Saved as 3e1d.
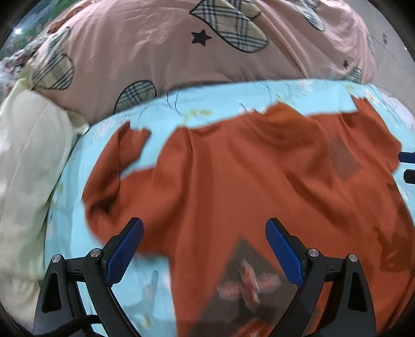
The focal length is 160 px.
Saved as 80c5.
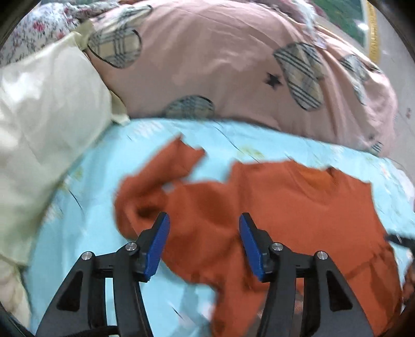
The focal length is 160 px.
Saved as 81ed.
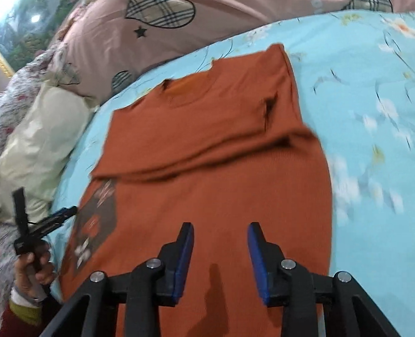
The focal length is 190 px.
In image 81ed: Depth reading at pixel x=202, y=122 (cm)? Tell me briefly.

Its depth is about 31.1 centimeters.

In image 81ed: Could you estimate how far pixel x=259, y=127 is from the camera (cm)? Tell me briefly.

Somewhere near 21.2 centimeters.

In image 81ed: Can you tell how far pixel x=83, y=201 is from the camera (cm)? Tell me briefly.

Somewhere near 36.2 centimeters.

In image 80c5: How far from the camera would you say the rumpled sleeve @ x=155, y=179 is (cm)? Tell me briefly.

Depth: 24.7 centimeters.

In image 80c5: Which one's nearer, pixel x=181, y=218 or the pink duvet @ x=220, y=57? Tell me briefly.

The closer one is pixel x=181, y=218.

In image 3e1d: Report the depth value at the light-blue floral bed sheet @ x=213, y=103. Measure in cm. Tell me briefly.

34.0 centimeters or so.

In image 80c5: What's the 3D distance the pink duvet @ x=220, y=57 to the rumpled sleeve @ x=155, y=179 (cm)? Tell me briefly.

About 30.2 centimeters, straight-line.

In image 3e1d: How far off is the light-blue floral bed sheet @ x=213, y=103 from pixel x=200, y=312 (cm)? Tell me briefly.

Around 38.0 centimeters.

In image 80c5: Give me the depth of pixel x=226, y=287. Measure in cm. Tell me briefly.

Roughly 14.5 centimeters from the viewpoint.

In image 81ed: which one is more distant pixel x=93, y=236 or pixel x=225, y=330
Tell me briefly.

It would be pixel x=93, y=236.

